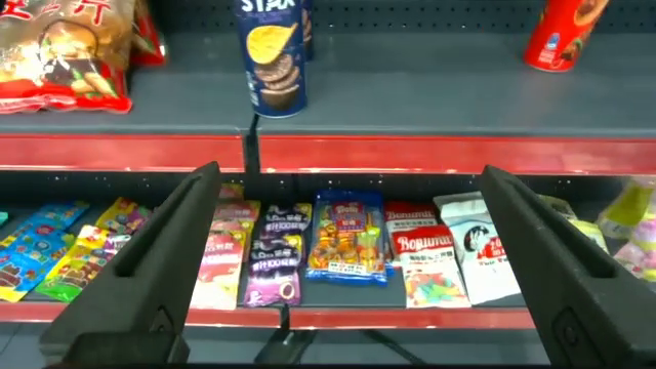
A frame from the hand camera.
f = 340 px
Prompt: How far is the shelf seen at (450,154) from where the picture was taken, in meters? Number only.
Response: 0.356

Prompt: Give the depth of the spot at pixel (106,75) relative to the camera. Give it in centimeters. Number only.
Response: 38.8

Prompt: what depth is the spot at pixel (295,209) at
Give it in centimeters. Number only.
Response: 78.1

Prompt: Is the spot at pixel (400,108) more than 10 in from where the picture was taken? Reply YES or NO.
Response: YES

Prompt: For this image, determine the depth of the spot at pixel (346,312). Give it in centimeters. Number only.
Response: 64.0

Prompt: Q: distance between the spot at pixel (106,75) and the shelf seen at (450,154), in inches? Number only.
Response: 15.8

